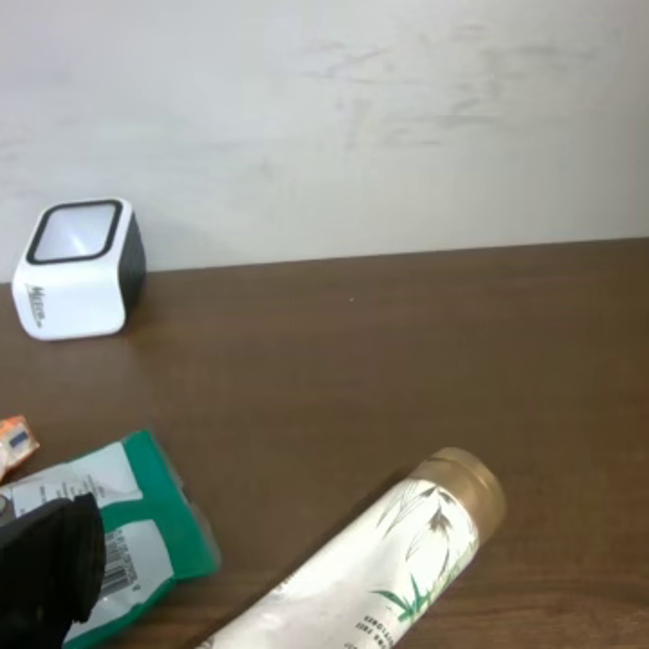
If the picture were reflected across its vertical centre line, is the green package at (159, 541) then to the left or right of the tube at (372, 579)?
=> Right.
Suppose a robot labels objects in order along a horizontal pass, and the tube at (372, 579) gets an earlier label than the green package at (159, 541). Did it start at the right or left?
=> Right.
